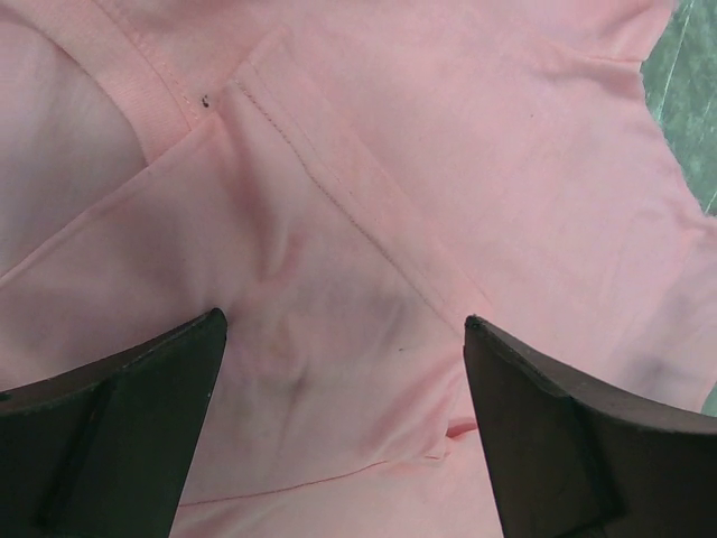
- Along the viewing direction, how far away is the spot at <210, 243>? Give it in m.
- 0.144 m
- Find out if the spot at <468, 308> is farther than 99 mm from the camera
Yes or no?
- yes
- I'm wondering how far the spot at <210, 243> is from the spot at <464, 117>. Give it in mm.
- 120 mm
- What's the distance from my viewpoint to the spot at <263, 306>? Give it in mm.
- 160 mm
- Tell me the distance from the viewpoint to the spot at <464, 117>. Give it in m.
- 0.190 m
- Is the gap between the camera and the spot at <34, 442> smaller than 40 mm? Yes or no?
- no
